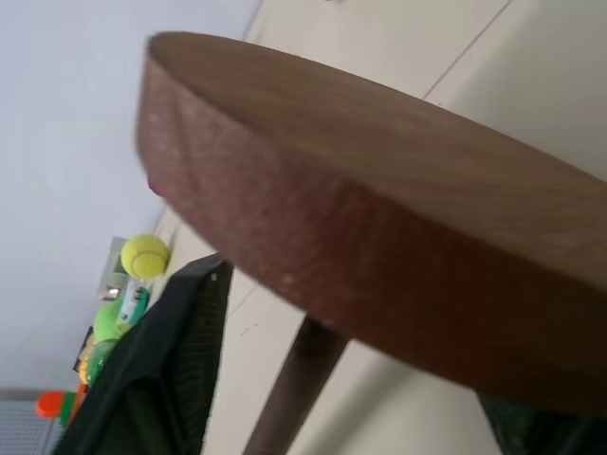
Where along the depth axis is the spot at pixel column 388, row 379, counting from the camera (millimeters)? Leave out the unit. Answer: 130
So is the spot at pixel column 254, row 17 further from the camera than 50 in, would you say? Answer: no
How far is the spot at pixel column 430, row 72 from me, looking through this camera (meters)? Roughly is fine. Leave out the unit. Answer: 0.17
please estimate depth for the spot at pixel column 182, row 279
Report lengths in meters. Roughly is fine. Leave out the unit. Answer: 0.08
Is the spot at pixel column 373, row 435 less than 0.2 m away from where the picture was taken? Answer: yes
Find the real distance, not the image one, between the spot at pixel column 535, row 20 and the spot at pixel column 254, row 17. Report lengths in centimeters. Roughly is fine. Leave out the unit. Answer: 48
